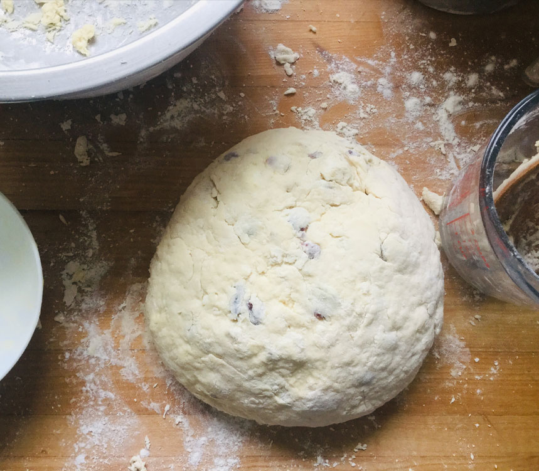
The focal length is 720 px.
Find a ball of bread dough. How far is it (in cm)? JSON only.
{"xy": [296, 281], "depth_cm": 47.4}
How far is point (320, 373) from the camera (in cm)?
47.6
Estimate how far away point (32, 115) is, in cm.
54.3
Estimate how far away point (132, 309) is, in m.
0.540
